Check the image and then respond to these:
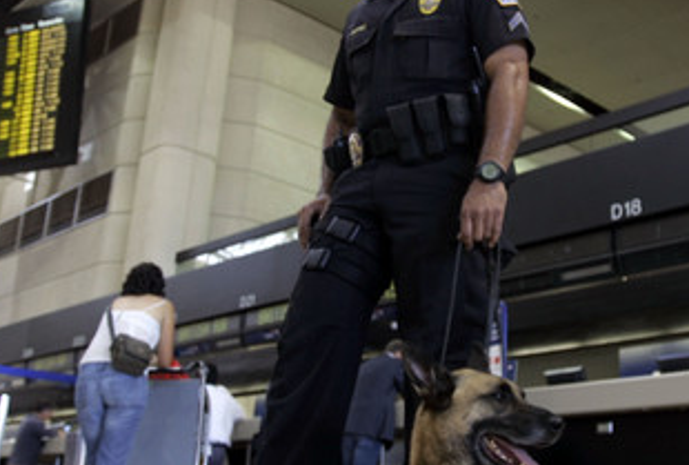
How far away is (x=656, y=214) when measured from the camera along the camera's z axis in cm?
605

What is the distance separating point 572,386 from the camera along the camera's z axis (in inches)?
188

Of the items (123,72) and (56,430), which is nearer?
(56,430)

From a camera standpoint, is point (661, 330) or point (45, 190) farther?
point (45, 190)

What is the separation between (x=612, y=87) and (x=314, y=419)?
1064 cm

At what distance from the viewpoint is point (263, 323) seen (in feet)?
29.7

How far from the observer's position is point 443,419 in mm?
1907

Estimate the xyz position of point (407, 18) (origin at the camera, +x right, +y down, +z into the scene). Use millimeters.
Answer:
(180, -588, 2425)

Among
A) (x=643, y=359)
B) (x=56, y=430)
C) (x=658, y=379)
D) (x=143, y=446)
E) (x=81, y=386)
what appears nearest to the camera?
(x=658, y=379)

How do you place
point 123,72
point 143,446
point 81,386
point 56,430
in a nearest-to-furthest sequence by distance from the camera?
point 81,386 → point 143,446 → point 56,430 → point 123,72

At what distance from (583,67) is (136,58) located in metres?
5.75

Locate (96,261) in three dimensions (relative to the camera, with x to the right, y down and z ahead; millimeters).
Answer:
(-2946, 363, 11058)

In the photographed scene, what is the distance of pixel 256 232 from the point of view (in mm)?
9456

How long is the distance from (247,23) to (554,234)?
601 centimetres

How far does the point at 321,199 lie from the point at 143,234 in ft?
26.0

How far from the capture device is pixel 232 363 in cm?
1003

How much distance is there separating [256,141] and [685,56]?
555 cm

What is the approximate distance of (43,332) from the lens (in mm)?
11414

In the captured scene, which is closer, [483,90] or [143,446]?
[483,90]

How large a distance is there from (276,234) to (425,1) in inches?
273

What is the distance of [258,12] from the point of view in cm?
1133

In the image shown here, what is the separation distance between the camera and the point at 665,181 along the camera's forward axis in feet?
19.9

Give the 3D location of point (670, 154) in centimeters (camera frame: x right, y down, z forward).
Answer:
(238, -57, 611)
